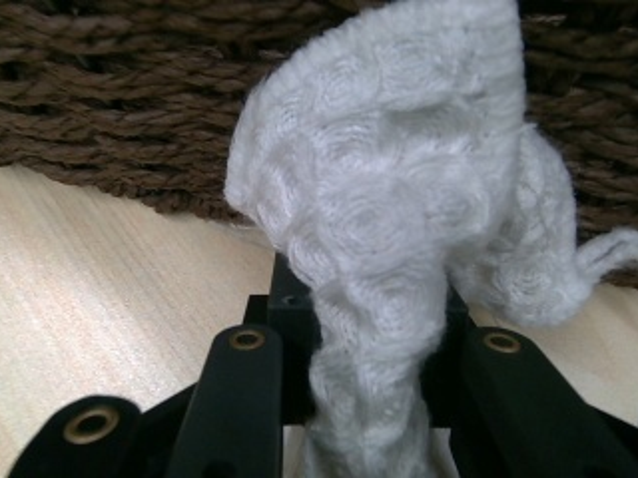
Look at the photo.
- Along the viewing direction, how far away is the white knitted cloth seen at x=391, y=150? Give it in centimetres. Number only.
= 6.2
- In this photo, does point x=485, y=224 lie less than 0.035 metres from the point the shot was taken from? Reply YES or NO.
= NO
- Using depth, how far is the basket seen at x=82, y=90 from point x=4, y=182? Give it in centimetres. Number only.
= 6.9
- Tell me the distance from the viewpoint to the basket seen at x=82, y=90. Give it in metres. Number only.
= 0.084
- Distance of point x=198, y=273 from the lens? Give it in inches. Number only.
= 4.9
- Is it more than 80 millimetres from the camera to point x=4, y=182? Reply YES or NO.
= YES
